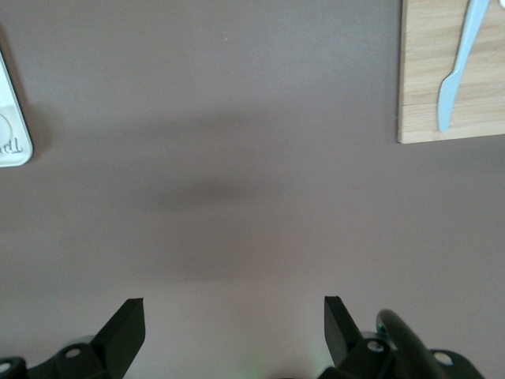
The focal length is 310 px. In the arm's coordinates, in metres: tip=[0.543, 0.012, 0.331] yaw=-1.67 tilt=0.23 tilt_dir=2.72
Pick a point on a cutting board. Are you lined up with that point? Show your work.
Cutting board: pixel (432, 23)
Going straight down, the gripper lands at: (260, 159)
Error right in the picture ≈ 0.227 m
Error up in the picture ≈ 0.184 m
Picture right, in the arm's axes = (cos(yaw), sin(yaw)) = (cos(-1.67), sin(-1.67)) = (-0.099, -0.995)
Picture up, in the arm's axes = (-sin(yaw), cos(yaw)) = (0.995, -0.099)
Move = error right · picture right + error up · picture up = 0.227 · (-0.099, -0.995) + 0.184 · (0.995, -0.099) = (0.161, -0.244) m
Goal = tip + move = (0.543, 0.012) + (0.161, -0.244) = (0.704, -0.232) m
Distance to move = √(0.161² + (-0.244)²) = 0.292 m
Lined up (within 0.02 m)? 0.292 ≥ 0.02, so no
